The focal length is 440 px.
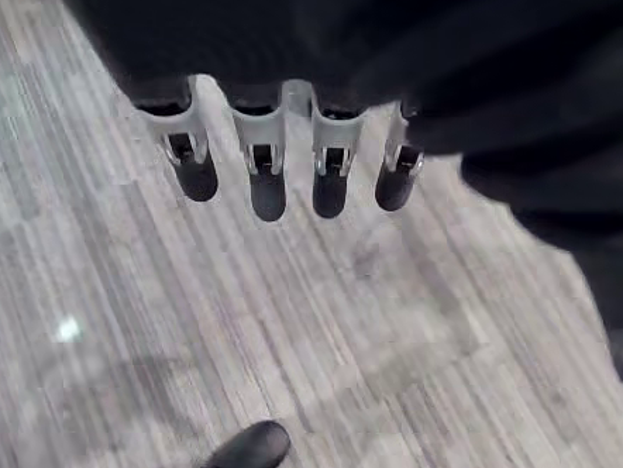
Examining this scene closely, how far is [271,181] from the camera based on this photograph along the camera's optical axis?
0.174m

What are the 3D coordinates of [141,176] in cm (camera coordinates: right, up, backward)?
(-26.4, 8.7, -69.8)

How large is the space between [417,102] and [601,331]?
75.5cm

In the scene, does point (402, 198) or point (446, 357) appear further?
point (446, 357)

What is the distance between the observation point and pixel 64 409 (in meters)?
0.559

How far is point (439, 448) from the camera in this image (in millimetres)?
587

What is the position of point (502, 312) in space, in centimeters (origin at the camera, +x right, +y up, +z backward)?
(29.0, -12.0, -67.0)

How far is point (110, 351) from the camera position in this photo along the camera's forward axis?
59.4 centimetres

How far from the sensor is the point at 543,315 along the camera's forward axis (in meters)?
0.674

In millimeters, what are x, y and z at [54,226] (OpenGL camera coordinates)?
(-383, 11, -655)

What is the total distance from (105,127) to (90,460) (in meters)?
0.500

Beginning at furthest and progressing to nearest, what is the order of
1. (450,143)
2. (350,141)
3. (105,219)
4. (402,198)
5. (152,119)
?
(105,219) → (402,198) → (350,141) → (152,119) → (450,143)

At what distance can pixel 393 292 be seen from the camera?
0.668 meters

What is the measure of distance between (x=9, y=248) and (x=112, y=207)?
0.511 ft

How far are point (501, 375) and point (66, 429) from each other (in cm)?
61.4

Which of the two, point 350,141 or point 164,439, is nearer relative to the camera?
point 350,141

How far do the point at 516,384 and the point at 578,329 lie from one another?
0.134m

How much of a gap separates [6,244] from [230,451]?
0.444 metres

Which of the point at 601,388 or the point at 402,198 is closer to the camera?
the point at 402,198

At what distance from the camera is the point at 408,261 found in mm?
688

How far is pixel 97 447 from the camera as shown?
0.545 metres

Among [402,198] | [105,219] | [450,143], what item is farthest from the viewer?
[105,219]

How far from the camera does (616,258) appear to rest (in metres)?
0.073
